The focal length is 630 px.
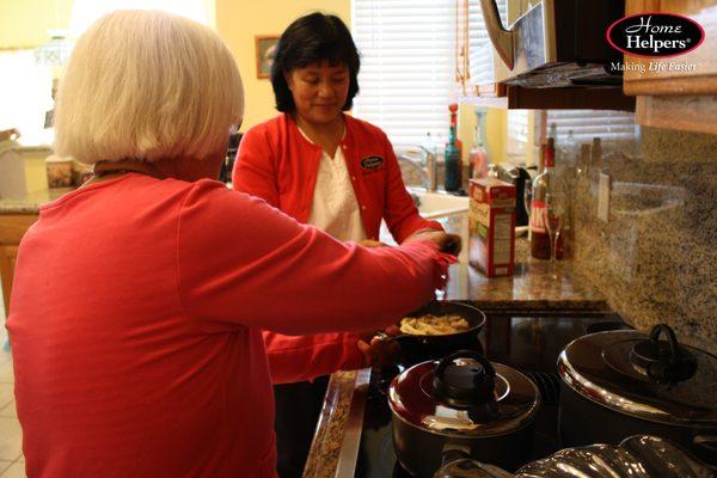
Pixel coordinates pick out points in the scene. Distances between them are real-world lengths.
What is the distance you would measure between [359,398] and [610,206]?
2.81 ft

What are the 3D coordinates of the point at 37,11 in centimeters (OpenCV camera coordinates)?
(-242, -171, 476)

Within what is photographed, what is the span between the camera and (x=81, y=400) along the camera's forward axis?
0.78 metres

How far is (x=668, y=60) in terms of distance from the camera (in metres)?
0.50

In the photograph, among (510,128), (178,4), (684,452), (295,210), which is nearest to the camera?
(684,452)

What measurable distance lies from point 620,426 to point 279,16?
11.8 ft

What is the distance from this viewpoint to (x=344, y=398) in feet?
3.74

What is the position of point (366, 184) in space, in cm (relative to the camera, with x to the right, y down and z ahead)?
(2, -15, 179)

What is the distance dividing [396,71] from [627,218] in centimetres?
270

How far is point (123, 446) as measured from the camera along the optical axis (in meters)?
0.78

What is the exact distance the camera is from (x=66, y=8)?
471 cm

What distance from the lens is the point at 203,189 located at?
753 mm

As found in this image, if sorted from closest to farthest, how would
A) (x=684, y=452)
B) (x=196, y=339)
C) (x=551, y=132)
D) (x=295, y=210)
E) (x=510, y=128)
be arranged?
(x=684, y=452) → (x=196, y=339) → (x=295, y=210) → (x=551, y=132) → (x=510, y=128)

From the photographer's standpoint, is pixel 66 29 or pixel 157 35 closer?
pixel 157 35

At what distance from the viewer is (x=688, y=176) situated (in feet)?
3.74

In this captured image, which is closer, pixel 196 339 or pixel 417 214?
pixel 196 339

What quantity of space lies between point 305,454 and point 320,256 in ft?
2.33

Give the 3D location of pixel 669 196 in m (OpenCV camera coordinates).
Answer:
(0.60, -0.08, 1.22)

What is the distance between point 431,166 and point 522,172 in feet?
3.94

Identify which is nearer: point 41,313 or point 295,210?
point 41,313

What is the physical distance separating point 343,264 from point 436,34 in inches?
133

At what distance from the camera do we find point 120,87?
0.78 m

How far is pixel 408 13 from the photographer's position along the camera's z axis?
3.86 m
